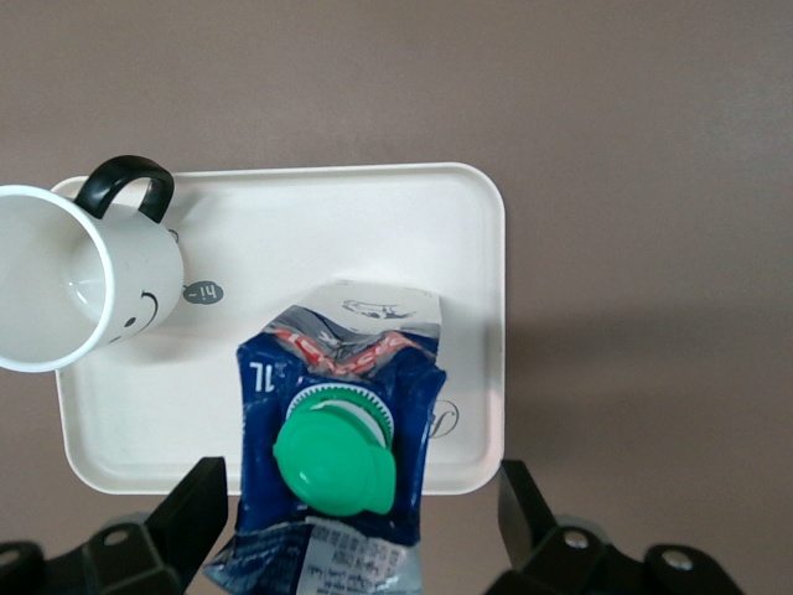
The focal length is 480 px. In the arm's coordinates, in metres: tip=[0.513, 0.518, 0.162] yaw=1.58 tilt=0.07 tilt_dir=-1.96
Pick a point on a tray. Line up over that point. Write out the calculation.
Tray: at (150, 405)
Where the gripper would land: (368, 474)
Gap right in the image: about -0.177 m
Gap up in the image: about -0.029 m (measured parallel to the ground, though from here the point appears above the landing spot)
Image right, in the arm's axes = (cos(yaw), sin(yaw)) = (cos(1.58), sin(1.58)) = (-0.009, 1.000)
Image up, in the arm's axes = (-sin(yaw), cos(yaw)) = (-1.000, -0.009)
Move = gap right * image right + gap up * image up = -0.177 * (-0.009, 1.000) + (-0.029) * (-1.000, -0.009) = (0.031, -0.177) m
New position = tip + move = (0.513, 0.518) + (0.031, -0.177) = (0.544, 0.341) m
Distance to move = sqrt(0.031^2 + (-0.177)^2) = 0.180 m
Lined up before the move (within 0.02 m)? 0.180 >= 0.02, so no
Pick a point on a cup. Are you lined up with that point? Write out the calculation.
Cup: at (92, 272)
Where the gripper would land: (368, 474)
Gap right in the image: about -0.203 m
Gap up in the image: about 0.067 m
Image right, in the arm's axes = (cos(yaw), sin(yaw)) = (cos(1.58), sin(1.58)) = (-0.009, 1.000)
Image up, in the arm's axes = (-sin(yaw), cos(yaw)) = (-1.000, -0.009)
Move = gap right * image right + gap up * image up = -0.203 * (-0.009, 1.000) + 0.067 * (-1.000, -0.009) = (-0.065, -0.204) m
New position = tip + move = (0.513, 0.518) + (-0.065, -0.204) = (0.448, 0.314) m
Distance to move = sqrt((-0.065)^2 + (-0.204)^2) = 0.214 m
Lined up (within 0.02 m)? 0.214 >= 0.02, so no
